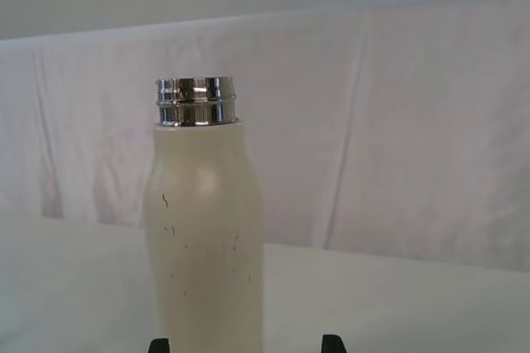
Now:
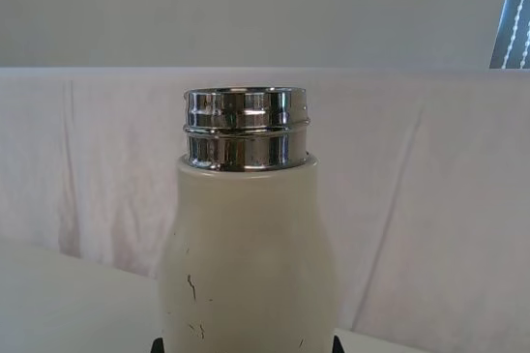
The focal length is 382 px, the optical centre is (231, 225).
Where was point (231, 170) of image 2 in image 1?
moved
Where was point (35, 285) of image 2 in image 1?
[24, 242]
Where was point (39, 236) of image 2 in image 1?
[21, 208]
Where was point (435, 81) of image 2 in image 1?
[374, 15]
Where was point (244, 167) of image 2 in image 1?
moved
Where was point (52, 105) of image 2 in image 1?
[24, 75]
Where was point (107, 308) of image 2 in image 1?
[96, 252]
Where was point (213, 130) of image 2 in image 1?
moved
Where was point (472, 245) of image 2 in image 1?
[418, 161]
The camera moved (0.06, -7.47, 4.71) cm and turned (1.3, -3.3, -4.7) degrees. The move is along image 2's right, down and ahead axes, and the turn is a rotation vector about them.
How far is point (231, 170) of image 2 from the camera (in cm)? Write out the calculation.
Match in image 1: it moved, so can't triangulate
Depth by eye ≈ 11.5 cm
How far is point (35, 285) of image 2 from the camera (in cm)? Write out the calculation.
Match in image 1: (24, 242)
Lens distortion: small
Without the rotation = (24, 242) rotated by (-1.3, 3.3, 4.7) degrees = (50, 234)
Parallax in y = 234 - 285 = -51 px
Pixels from centre = 234 - 225 = 9 px
Depth = (focal length · move down - pixels from centre · move ahead) / parallax = (382 · (-7.47) - 9 · 4.71) / (-51) = (-2853.54 - 42.39) / (-51) = -2895.93 / (-51) = 56.8 cm
